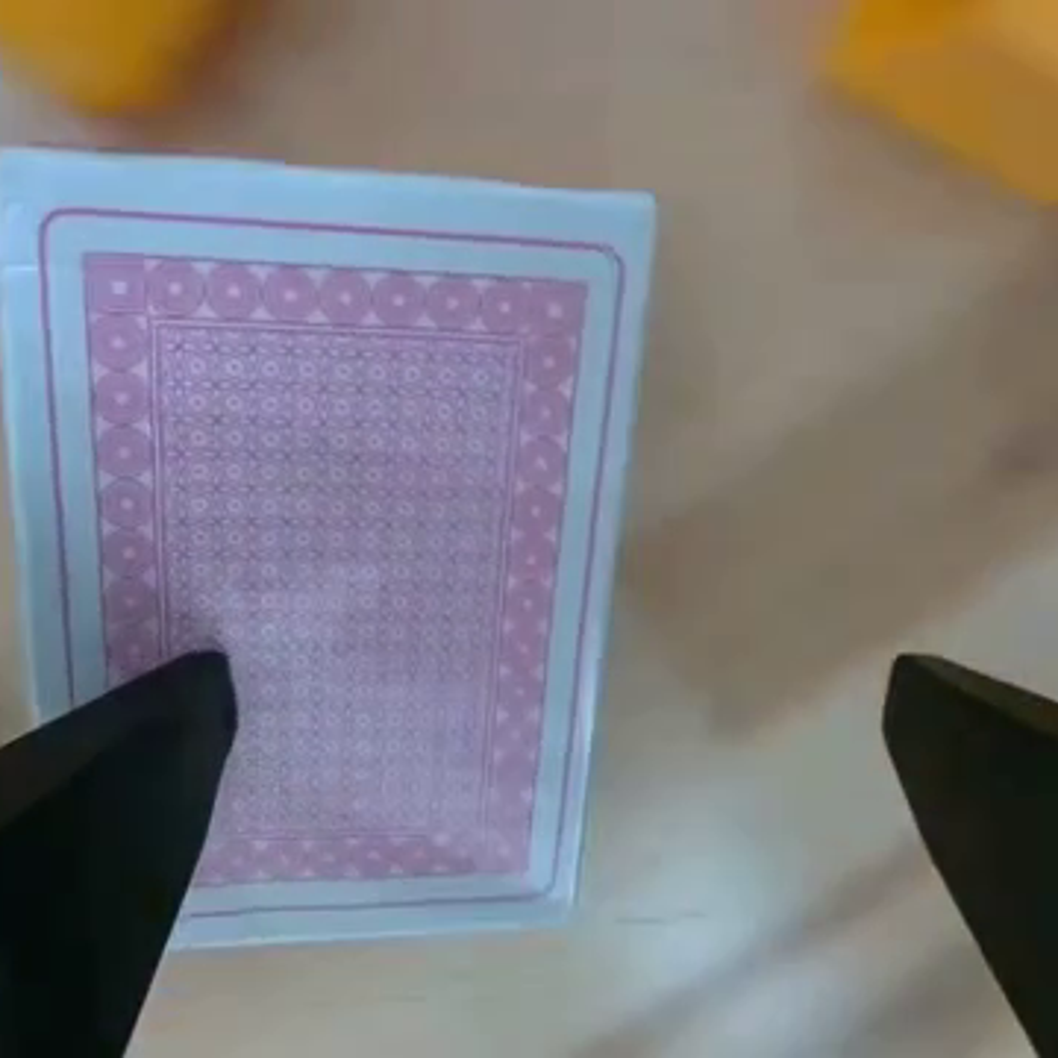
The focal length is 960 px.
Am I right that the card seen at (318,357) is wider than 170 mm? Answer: no
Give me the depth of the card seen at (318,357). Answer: 106 mm
